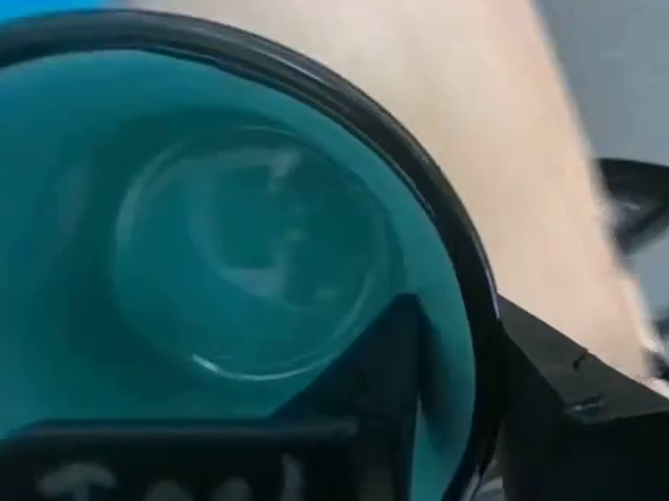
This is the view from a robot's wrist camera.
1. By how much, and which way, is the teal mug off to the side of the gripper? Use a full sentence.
The lateral move that lines the hand up with the teal mug is 6.6 centimeters to the left.
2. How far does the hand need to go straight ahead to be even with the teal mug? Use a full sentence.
Counting only the direction the gripper points, the teal mug is ahead of the jaw tips by 2.6 centimeters.
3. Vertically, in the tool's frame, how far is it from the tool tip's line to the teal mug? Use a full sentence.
In the wrist camera image, the vertical offset of the teal mug from the gripper's pointing line is 1.3 centimeters up.
